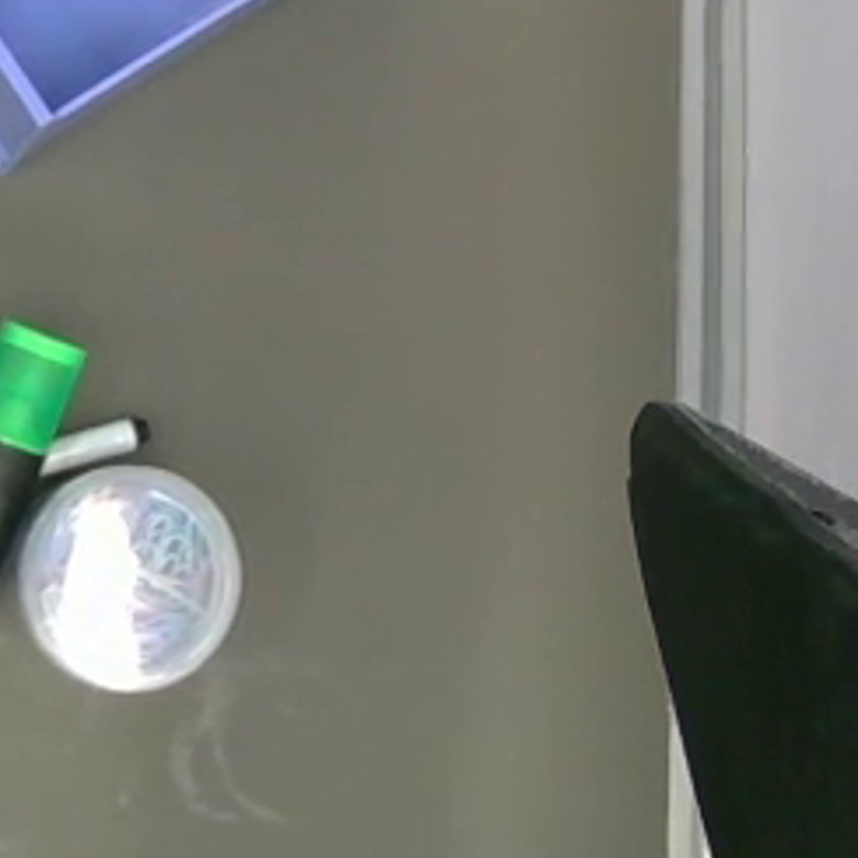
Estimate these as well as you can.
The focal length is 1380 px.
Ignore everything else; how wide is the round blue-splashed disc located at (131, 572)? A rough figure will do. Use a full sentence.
The estimated width of the round blue-splashed disc located at (131, 572) is 6 cm.

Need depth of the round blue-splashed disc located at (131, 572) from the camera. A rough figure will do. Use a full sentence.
The round blue-splashed disc located at (131, 572) has a depth from the camera of 36 cm.

